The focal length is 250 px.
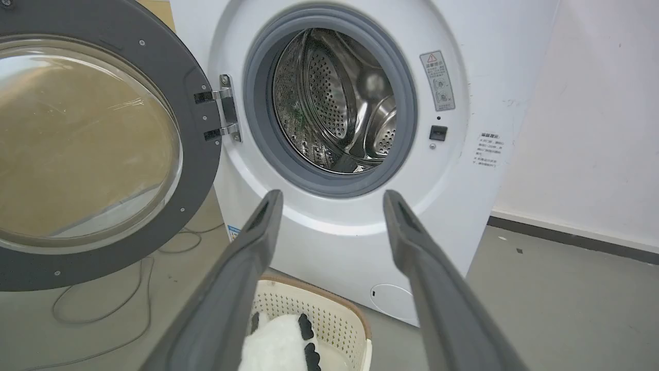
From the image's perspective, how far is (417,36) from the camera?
1.093ft

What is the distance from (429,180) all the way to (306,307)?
0.374 metres

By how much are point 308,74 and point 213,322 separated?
0.873 metres

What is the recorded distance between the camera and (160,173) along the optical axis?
0.416m

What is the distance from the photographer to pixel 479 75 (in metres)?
0.309

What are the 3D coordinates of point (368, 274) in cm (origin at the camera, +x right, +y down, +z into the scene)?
(9.0, 20.2, 56.5)

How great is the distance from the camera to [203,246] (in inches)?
34.01

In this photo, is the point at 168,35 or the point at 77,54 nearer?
the point at 77,54

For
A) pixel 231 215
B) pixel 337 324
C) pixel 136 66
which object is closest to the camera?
pixel 136 66

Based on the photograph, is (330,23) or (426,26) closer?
(426,26)

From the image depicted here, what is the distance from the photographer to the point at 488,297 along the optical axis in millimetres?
670

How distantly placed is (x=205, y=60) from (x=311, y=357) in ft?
1.947

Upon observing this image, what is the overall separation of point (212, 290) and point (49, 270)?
52.5 centimetres

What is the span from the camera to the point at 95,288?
70.7 centimetres

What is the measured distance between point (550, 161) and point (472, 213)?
57.9 centimetres

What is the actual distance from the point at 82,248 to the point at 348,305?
0.451 metres

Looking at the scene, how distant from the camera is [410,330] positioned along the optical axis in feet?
1.973

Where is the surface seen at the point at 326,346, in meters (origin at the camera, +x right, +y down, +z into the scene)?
(-0.005, 0.359, 0.552)

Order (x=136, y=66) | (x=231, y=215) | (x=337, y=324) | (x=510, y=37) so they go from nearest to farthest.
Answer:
(x=510, y=37)
(x=136, y=66)
(x=337, y=324)
(x=231, y=215)

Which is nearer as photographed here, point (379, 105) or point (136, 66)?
point (136, 66)

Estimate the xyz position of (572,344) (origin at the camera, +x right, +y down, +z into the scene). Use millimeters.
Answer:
(574, 377, 556)

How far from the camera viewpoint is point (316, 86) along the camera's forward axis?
2.768 feet

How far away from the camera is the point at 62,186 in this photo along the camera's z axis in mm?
336
